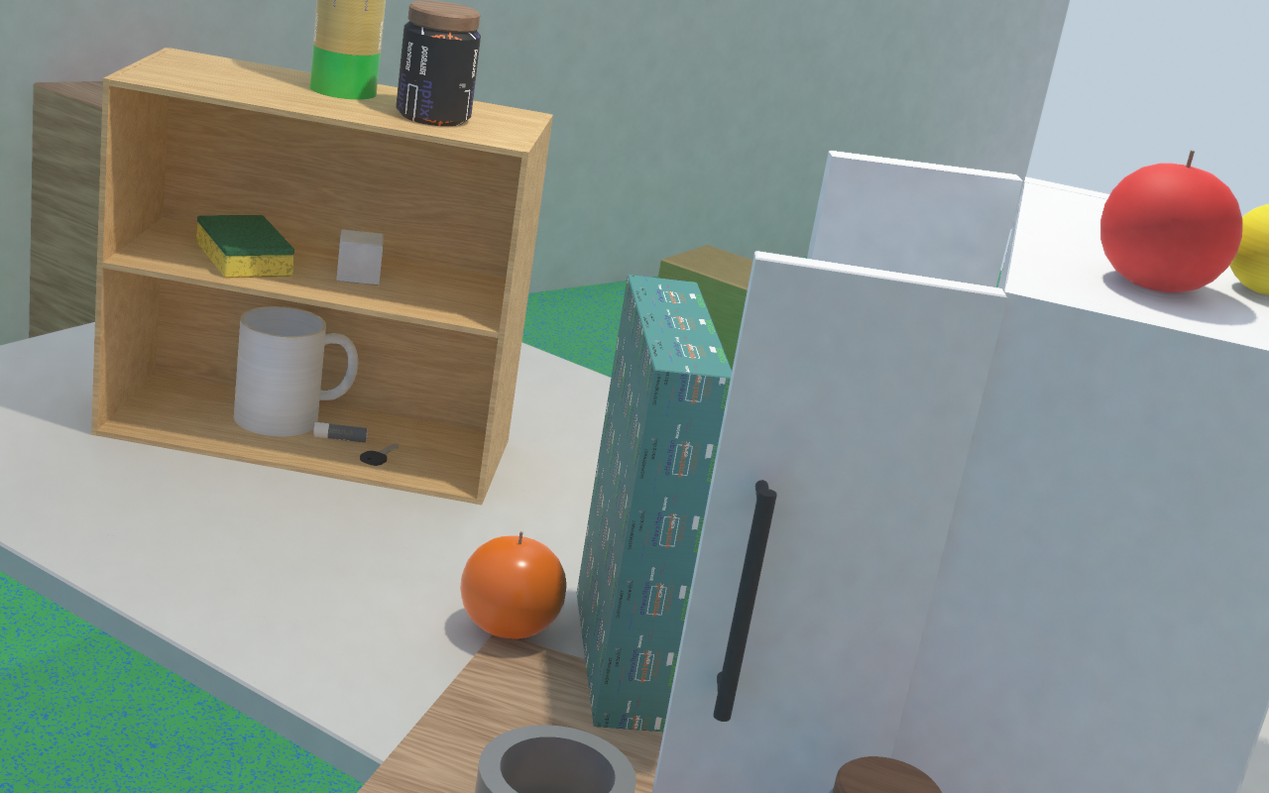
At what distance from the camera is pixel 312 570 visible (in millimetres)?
1378

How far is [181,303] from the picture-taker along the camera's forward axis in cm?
165.3

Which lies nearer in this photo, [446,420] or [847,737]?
[847,737]

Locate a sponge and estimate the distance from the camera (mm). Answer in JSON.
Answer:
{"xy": [245, 246], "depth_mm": 1498}

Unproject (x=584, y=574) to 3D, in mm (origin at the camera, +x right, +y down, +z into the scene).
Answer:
(-41, 146, 1366)

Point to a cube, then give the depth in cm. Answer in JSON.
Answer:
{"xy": [360, 257], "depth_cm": 152.2}

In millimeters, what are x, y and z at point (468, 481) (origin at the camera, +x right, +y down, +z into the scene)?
(-156, 80, 1566)

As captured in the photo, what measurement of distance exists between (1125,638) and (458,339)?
32.07 inches

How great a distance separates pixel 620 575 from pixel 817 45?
4.268m

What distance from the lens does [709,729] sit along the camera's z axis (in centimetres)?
106.3

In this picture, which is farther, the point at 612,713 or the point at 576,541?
the point at 576,541

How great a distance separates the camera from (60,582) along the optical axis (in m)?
1.308

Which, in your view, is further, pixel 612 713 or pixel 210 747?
pixel 210 747

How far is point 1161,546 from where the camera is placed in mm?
983

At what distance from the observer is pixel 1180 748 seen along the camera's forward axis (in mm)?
1023

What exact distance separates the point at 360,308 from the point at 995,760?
2.306 feet

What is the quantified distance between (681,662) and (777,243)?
14.736 feet

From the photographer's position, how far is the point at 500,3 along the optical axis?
434.6 centimetres

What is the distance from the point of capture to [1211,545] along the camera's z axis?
3.199 feet
